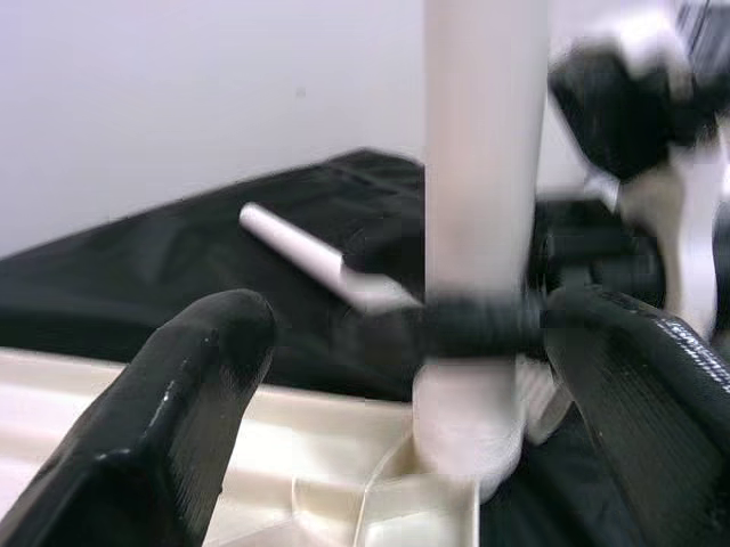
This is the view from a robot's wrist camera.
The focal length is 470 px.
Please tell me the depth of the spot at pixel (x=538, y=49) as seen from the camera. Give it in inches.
Around 4.5 inches
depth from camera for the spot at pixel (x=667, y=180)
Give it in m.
Around 0.128 meters
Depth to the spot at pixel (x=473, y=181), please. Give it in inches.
Around 5.4 inches
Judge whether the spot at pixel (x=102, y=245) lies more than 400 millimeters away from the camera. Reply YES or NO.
YES
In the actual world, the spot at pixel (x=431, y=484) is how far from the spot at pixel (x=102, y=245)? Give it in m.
Around 0.420 meters
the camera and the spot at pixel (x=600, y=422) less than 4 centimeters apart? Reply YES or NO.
NO
